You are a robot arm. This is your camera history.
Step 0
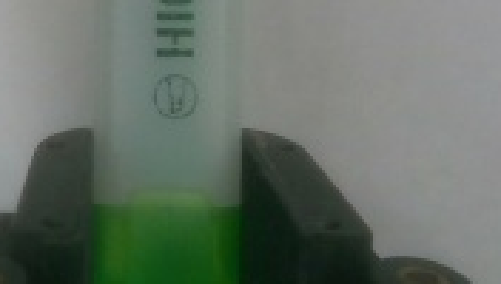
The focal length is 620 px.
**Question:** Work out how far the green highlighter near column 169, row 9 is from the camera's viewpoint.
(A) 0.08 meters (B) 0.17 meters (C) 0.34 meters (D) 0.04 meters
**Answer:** (A) 0.08 meters

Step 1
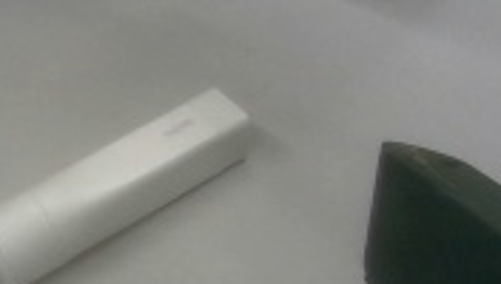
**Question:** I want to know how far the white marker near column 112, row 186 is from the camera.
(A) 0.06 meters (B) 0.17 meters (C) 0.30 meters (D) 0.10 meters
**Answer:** (B) 0.17 meters

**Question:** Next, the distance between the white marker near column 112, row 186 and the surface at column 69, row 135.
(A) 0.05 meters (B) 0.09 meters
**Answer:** (A) 0.05 meters

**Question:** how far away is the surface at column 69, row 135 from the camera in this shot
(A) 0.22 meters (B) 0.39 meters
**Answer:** (A) 0.22 meters

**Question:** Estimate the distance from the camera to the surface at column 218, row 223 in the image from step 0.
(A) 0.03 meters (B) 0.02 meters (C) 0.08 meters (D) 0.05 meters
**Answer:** (C) 0.08 meters

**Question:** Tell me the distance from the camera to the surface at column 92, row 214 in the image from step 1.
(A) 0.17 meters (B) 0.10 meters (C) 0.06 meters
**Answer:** (A) 0.17 meters

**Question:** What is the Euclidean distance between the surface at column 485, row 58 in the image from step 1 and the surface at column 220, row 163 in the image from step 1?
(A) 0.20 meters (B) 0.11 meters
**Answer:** (B) 0.11 meters

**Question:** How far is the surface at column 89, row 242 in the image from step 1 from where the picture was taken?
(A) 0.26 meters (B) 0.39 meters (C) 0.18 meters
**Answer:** (C) 0.18 meters

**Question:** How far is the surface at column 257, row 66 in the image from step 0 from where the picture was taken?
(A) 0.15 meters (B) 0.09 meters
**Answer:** (A) 0.15 meters

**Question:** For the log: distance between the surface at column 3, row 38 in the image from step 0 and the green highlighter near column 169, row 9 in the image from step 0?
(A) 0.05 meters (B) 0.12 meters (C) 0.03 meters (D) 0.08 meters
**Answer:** (D) 0.08 meters

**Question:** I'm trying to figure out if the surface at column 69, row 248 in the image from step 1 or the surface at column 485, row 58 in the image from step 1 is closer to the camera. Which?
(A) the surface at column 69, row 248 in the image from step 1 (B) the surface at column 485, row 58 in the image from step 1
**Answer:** (A) the surface at column 69, row 248 in the image from step 1

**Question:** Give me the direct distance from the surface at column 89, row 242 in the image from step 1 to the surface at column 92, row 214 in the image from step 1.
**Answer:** 0.01 meters.

